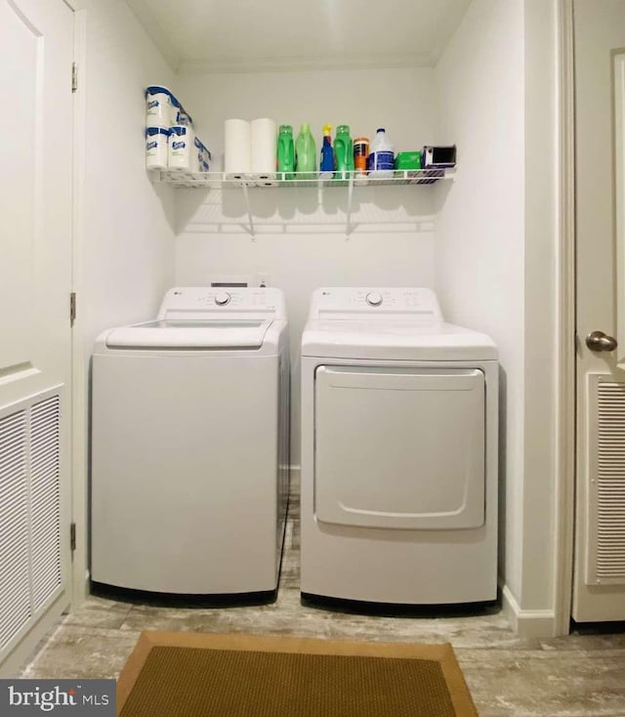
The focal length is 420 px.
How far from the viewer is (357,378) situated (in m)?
1.38

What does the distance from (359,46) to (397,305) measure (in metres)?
1.31

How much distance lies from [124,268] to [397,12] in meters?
1.63

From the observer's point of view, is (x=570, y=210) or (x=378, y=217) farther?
(x=378, y=217)

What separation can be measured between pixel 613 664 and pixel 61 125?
7.75 feet

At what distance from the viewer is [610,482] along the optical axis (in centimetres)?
134

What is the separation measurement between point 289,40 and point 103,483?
7.04ft

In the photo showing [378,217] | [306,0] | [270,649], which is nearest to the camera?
[270,649]

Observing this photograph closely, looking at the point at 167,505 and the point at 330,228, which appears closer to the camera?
the point at 167,505

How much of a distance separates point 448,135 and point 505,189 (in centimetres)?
76

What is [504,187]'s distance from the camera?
1454 mm

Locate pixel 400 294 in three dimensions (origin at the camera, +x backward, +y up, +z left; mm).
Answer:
(-2059, 316, -437)

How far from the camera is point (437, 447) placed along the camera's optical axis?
4.53 ft

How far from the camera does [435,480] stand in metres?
1.38

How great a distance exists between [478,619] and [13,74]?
2175 mm

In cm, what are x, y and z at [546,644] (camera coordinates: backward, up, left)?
(-132, -90, -74)

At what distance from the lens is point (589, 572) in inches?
52.6

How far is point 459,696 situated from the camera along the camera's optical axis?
112cm

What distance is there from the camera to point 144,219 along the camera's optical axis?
74.8 inches

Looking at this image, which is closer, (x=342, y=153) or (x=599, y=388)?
(x=599, y=388)

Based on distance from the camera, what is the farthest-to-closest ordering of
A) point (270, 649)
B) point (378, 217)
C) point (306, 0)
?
point (378, 217)
point (306, 0)
point (270, 649)

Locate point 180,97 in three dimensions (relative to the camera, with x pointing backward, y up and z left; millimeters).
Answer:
(-2268, 1423, 721)

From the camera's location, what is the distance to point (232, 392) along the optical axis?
1.41m
